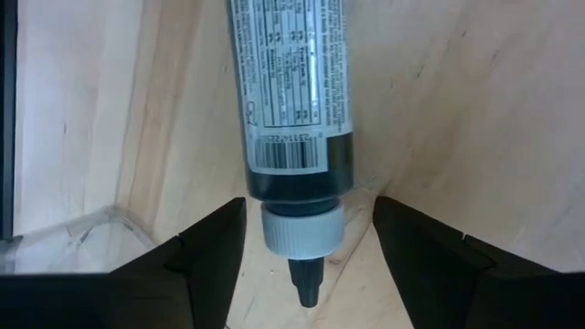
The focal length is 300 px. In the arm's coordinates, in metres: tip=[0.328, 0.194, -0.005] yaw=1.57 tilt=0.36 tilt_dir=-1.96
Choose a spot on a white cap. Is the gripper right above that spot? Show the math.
White cap: at (302, 229)
Spot straight below the gripper: (321, 216)
Offset right in the image ≈ -0.001 m
Offset up in the image ≈ 0.003 m
Image right, in the arm's axes = (cos(yaw), sin(yaw)) = (cos(1.57), sin(1.57)) = (0.001, 1.000)
Image up, in the arm's axes = (-sin(yaw), cos(yaw)) = (-1.000, 0.001)
Move = offset right · image right + offset up · image up = -0.001 · (0.001, 1.000) + 0.003 · (-1.000, 0.001) = (-0.003, -0.001) m
New position = tip + move = (0.328, 0.194) + (-0.003, -0.001) = (0.325, 0.193) m
Distance to move = √((-0.003)² + (-0.001)²) = 0.003 m
Lined up (within 0.02 m)? 0.003 < 0.02, so yes
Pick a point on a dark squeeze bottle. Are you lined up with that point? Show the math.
Dark squeeze bottle: at (288, 91)
Spot straight below the gripper: (321, 216)
Offset right in the image ≈ -0.002 m
Offset up in the image ≈ 0.043 m
Image right, in the arm's axes = (cos(yaw), sin(yaw)) = (cos(1.57), sin(1.57)) = (0.001, 1.000)
Image up, in the arm's axes = (-sin(yaw), cos(yaw)) = (-1.000, 0.001)
Move = offset right · image right + offset up · image up = -0.002 · (0.001, 1.000) + 0.043 · (-1.000, 0.001) = (-0.043, -0.002) m
New position = tip + move = (0.328, 0.194) + (-0.043, -0.002) = (0.285, 0.192) m
Distance to move = √((-0.043)² + (-0.002)²) = 0.043 m
Lined up (within 0.02 m)? 0.043 ≥ 0.02, so no
